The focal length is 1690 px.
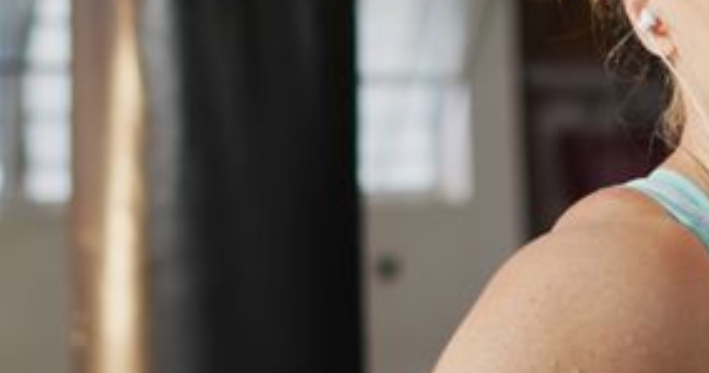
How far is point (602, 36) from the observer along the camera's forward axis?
1246mm

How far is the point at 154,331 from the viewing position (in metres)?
2.17

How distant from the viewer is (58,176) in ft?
19.3

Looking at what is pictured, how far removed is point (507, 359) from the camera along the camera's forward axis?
2.64 feet

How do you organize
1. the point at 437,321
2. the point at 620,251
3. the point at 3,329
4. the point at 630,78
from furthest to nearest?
1. the point at 437,321
2. the point at 3,329
3. the point at 630,78
4. the point at 620,251

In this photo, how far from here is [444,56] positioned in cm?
683

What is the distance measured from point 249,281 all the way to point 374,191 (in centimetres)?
449

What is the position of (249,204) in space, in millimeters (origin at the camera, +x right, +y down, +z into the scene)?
(-135, 22, 2201)

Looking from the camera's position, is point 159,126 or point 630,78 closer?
point 630,78

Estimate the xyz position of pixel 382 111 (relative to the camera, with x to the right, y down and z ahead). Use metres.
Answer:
(0.11, -0.30, 6.76)

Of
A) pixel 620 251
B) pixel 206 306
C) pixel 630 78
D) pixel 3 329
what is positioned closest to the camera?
pixel 620 251

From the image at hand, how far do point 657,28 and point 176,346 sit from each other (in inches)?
49.6

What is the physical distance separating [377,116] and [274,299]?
457 centimetres

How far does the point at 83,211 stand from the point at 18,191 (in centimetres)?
353

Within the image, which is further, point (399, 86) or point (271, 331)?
point (399, 86)

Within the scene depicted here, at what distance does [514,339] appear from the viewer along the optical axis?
810mm

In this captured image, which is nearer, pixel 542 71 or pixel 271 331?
pixel 271 331

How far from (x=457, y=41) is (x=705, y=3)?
5.92m

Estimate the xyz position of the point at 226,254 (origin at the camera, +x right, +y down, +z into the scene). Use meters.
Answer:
(-0.16, 0.09, 2.18)

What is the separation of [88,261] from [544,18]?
5.11m

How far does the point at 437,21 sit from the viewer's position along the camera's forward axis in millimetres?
6766

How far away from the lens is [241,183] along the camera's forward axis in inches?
86.5

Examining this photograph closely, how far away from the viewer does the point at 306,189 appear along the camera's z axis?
2.24 m
